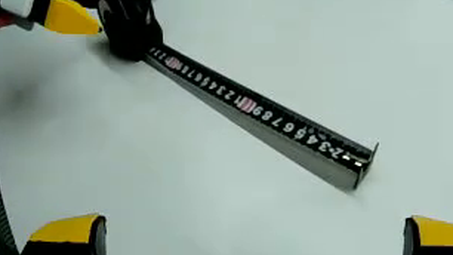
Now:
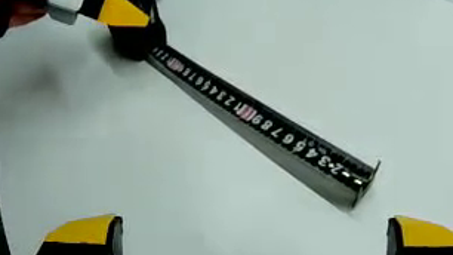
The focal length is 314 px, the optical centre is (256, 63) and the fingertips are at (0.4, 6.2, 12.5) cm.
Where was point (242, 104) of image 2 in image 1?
[241, 97]
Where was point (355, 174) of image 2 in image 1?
[355, 157]
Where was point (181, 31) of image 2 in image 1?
[177, 31]
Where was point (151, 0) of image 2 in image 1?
[148, 1]
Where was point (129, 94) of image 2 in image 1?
[128, 92]
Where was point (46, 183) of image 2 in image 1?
[50, 181]
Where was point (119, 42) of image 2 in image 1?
[115, 43]
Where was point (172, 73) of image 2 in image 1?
[171, 71]
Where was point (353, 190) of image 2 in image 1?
[354, 172]
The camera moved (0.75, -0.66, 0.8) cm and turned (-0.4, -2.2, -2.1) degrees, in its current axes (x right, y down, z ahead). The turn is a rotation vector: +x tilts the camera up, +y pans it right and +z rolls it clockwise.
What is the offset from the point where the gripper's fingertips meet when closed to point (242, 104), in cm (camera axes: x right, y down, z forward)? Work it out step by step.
Match in image 1: (241, 97)
Lens distortion: small
Corrected for the turn = (241, 97) rotated by (0.4, 2.2, 2.1) degrees = (252, 94)
Shift in x = 252 - 242 = 10 px
Pixels from centre = 252 - 256 = -4 px
Depth = (focal length × move right - pixels from centre × move ahead) / shift = (314 × 0.75 - (-4) × 0.8) / 10 = (235.5 - (-3.2)) / 10 = 238.7 / 10 = 23.9 cm
Right of the camera = (x - centre x) × depth / focal length = (242 - 256) × 23.9 / 314 = -1.1 cm
Down from the camera = (y - centre y) × depth / focal length = (104 - 63) × 23.9 / 314 = 3.1 cm
From the fingertips = (right, down, depth) - fingertips = (-1.1, 3.1, 23.9) - (0.4, 6.2, 12.5) = (-1.5, -3.1, 11.4) cm
Between the fingers? no
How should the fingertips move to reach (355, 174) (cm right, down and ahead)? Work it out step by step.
Match in image 1: (355, 157)
Lens distortion: too large to triangulate
Estimated depth ≈ 17.3 cm
Right of the camera ≈ 5.9 cm
Down from the camera ≈ 6.7 cm
From the fingertips = (right, down, depth) - fingertips = (5.9, 6.7, 17.3) - (0.4, 6.2, 12.5) = (5.5, 0.5, 4.8) cm
Between the fingers? no
